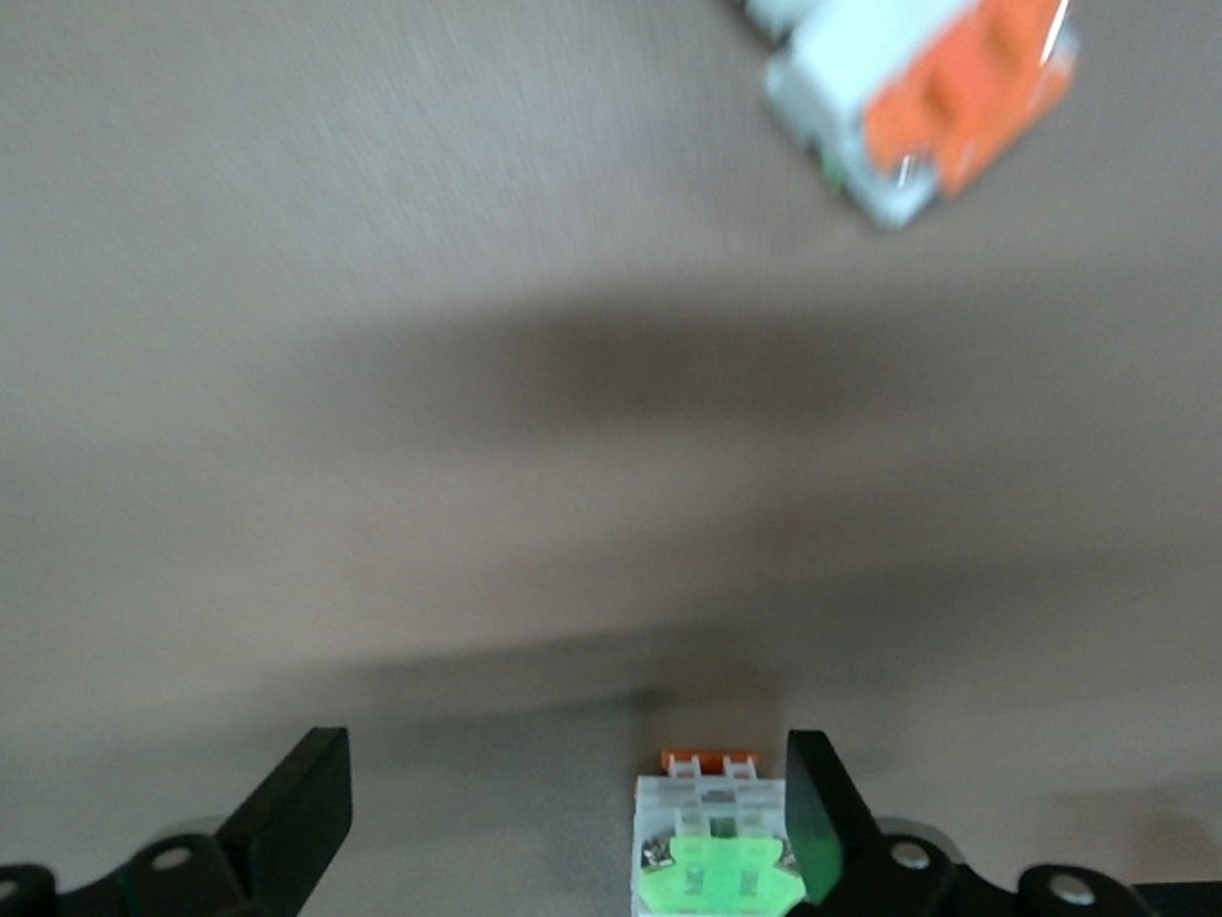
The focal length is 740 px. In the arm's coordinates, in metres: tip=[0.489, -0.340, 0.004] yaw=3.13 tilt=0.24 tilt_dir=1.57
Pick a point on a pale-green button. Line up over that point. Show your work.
Pale-green button: pixel (711, 862)
Spot straight below the gripper: (573, 706)
Gap right in the image ≈ 0.030 m
Gap up in the image ≈ -0.024 m
Image right, in the arm's axes = (cos(yaw), sin(yaw)) = (cos(3.13), sin(3.13)) = (-1.000, 0.012)
Image up, in the arm's axes = (-sin(yaw), cos(yaw)) = (-0.012, -1.000)
Move = gap right · image right + gap up · image up = 0.030 · (-1.000, 0.012) + (-0.024) · (-0.012, -1.000) = (-0.030, 0.024) m
Target = tip + move = (0.489, -0.340) + (-0.030, 0.024) = (0.459, -0.316) m
Length of the move = √((-0.030)² + 0.024²) = 0.038 m
Already lined up (within 0.02 m)? 0.038 ≥ 0.02, so no
